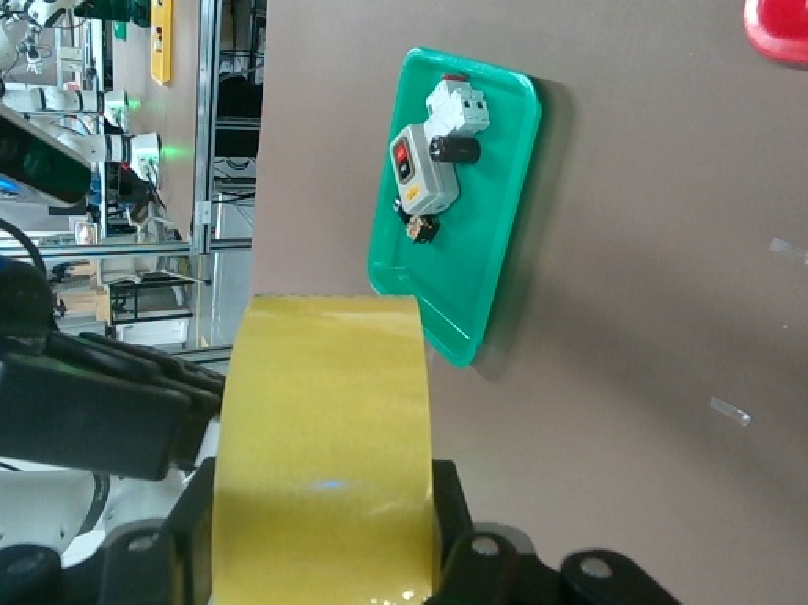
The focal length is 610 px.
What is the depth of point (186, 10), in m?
2.029
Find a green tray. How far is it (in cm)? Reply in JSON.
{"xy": [451, 272], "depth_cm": 75.3}
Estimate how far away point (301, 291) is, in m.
1.225
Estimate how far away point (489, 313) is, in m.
0.702
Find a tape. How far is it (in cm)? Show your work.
Position in the image: (323, 505)
Edge pixels: (217, 471), (429, 471)
Size in pixels = 429 - 217 = 212 px
Real size: about 4.7 cm
Depth = focal length * real size / size in pixels = 610 * 4.7 / 212 = 13.5 cm
